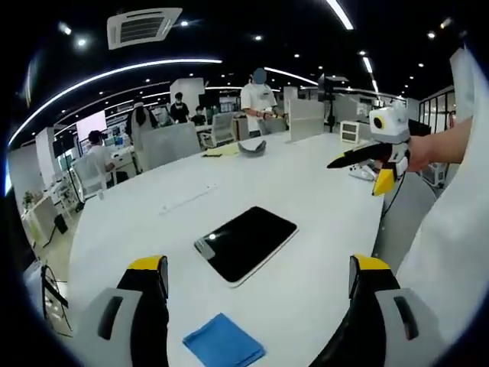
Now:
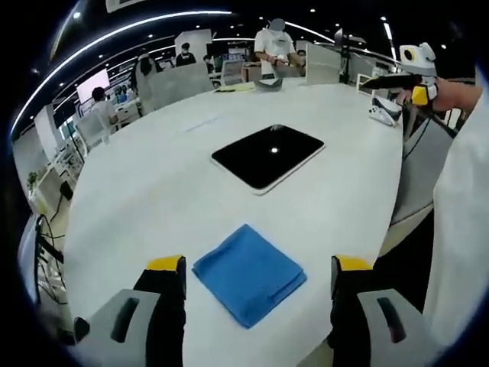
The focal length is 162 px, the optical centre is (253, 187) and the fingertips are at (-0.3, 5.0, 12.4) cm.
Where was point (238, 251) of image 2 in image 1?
[214, 333]
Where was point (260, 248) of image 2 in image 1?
[231, 333]
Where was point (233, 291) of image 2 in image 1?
[211, 359]
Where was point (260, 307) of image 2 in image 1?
out of view
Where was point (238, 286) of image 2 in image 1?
[214, 355]
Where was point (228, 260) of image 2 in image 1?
[207, 338]
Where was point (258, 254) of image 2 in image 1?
[229, 336]
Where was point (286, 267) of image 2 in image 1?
[249, 346]
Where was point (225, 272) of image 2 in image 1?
[206, 345]
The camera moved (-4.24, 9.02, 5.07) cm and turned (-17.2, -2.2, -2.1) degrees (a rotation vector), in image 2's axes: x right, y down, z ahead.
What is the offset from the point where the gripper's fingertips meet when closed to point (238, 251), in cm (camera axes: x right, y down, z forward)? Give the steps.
Match in image 1: (214, 333)
Lens distortion: too large to triangulate
Depth by eye ~ 18.3 cm
Right of the camera ~ -1.9 cm
Down from the camera ~ 7.8 cm
From the fingertips = (right, down, depth) - fingertips = (-1.9, 7.8, 18.3) - (-0.3, 5.0, 12.4) = (-1.6, 2.8, 5.9) cm
Would closing now pinch that exact spot? no
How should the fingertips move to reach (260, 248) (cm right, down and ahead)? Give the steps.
Match in image 1: (231, 333)
Lens distortion: too large to triangulate
Depth by eye ~ 18.5 cm
Right of the camera ~ 0.8 cm
Down from the camera ~ 7.5 cm
From the fingertips = (right, down, depth) - fingertips = (0.8, 7.5, 18.5) - (-0.3, 5.0, 12.4) = (1.1, 2.5, 6.1) cm
Would closing now pinch that exact spot? no
